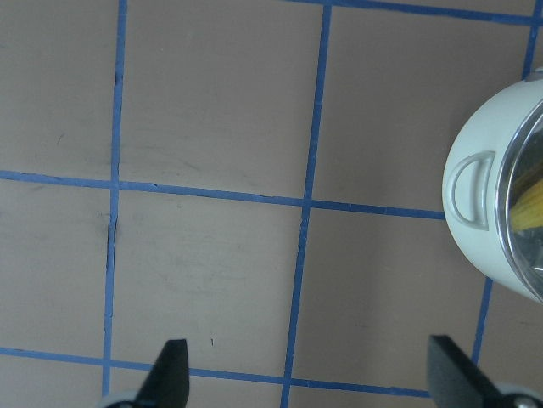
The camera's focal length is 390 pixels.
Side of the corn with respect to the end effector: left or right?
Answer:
right
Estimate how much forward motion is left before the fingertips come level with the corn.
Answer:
10 in
